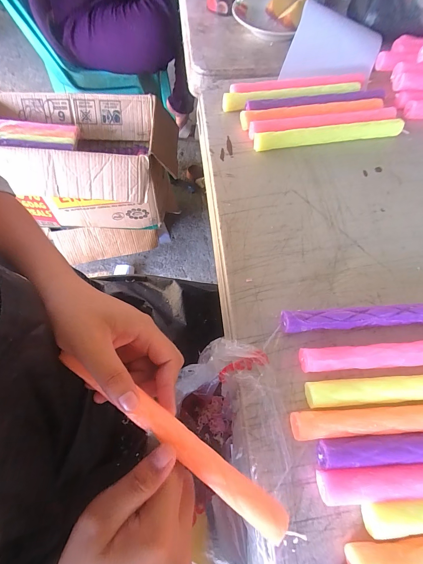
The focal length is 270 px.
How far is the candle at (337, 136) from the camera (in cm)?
35.8
